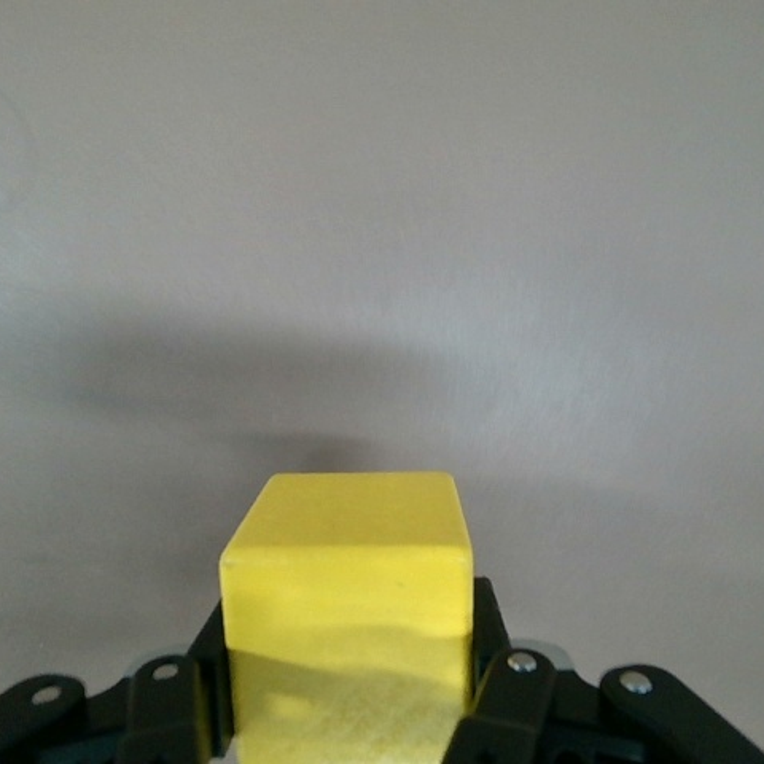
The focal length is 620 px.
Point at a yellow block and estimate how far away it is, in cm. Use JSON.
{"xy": [349, 569], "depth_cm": 12.3}
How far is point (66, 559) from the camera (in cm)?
23.9
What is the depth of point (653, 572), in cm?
24.8
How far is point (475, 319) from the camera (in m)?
0.243
